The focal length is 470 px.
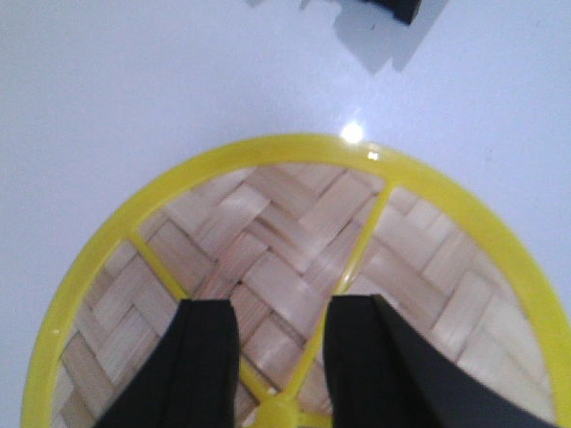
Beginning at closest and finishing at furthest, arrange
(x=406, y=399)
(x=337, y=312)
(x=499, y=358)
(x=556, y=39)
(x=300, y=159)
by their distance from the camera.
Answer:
(x=406, y=399), (x=337, y=312), (x=499, y=358), (x=300, y=159), (x=556, y=39)

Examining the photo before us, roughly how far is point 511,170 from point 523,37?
11.5 cm

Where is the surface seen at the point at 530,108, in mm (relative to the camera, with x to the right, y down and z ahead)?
(185, -80, 363)

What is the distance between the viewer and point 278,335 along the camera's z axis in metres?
0.169

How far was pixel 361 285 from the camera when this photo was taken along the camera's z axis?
17.4 cm

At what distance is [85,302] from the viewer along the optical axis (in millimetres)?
192

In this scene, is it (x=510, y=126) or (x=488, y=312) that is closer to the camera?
(x=488, y=312)

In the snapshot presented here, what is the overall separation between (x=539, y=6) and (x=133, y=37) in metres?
0.333

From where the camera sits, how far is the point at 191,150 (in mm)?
363

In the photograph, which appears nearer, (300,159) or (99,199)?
(300,159)

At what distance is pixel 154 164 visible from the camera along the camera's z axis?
360 mm

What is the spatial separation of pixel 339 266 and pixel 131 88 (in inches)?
10.86

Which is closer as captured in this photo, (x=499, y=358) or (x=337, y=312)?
(x=337, y=312)

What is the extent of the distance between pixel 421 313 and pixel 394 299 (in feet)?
0.035

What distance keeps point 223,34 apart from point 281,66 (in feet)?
0.191

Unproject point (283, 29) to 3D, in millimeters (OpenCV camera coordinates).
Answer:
(-2, -153, 390)

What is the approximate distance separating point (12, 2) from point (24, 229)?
0.208m

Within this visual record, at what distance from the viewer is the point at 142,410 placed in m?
0.090

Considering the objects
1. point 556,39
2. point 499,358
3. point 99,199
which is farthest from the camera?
point 556,39

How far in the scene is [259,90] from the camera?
0.376m

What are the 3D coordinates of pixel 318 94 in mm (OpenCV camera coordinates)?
(26, -95, 373)

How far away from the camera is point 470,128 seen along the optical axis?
0.360m

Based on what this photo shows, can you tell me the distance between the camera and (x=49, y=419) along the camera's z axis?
0.605ft
